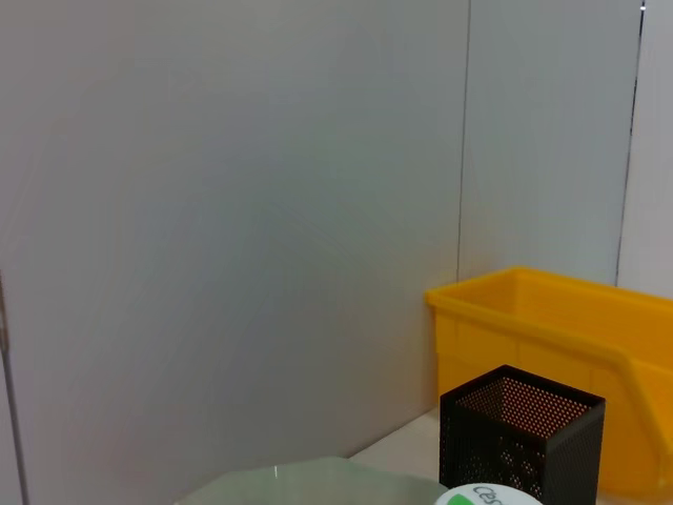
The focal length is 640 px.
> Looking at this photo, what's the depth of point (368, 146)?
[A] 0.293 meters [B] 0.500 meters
[B]
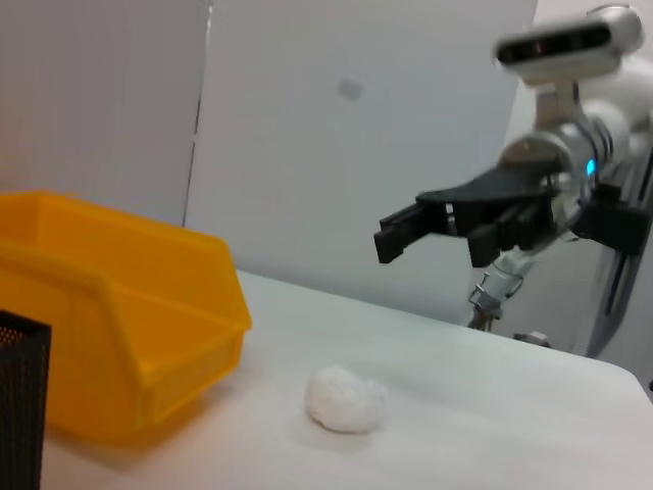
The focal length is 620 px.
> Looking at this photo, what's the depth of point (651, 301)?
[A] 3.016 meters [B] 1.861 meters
[B]
